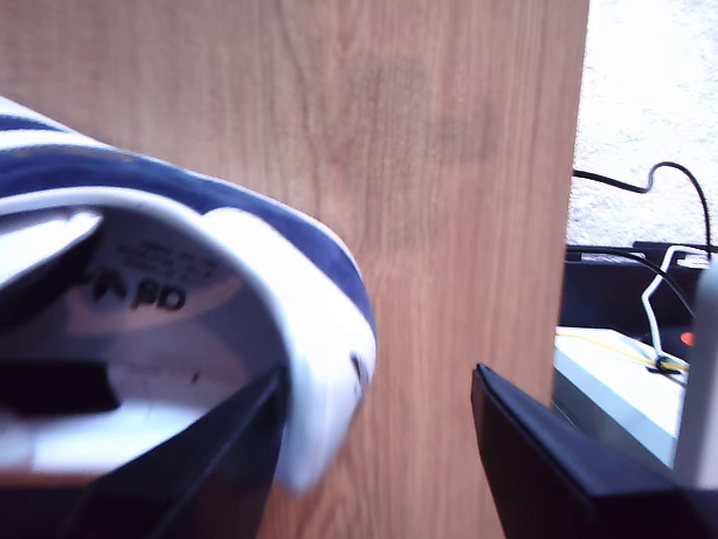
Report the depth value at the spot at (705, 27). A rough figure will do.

approx. 98 cm

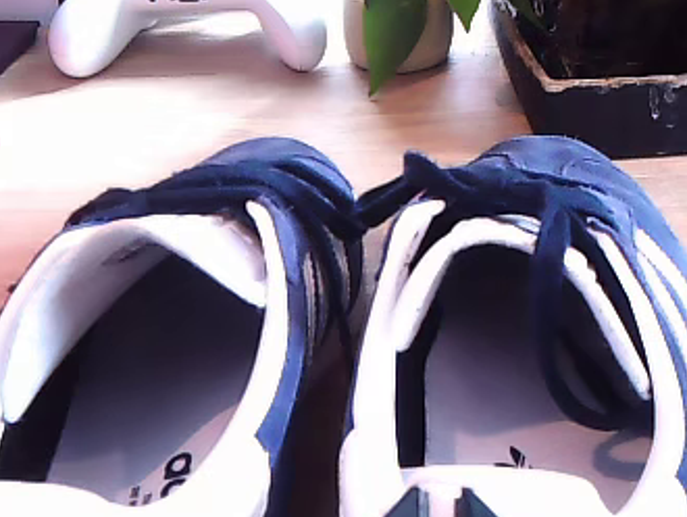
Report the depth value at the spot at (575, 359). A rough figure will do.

approx. 23 cm

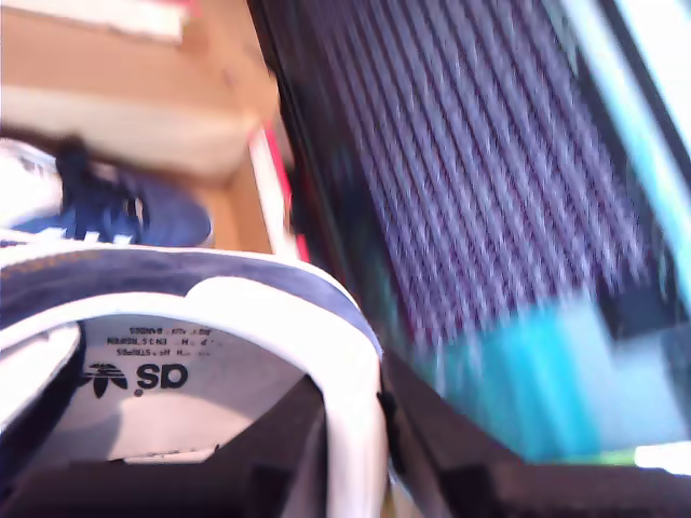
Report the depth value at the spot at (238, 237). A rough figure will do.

approx. 54 cm

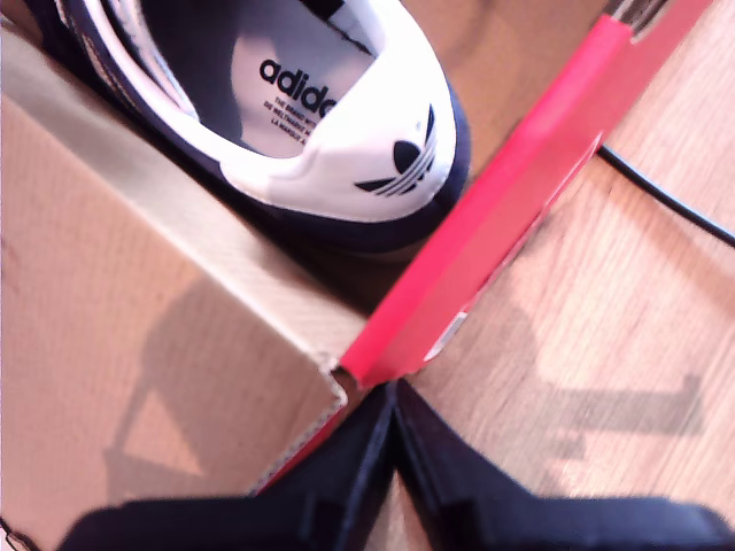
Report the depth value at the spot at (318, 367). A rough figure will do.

approx. 11 cm

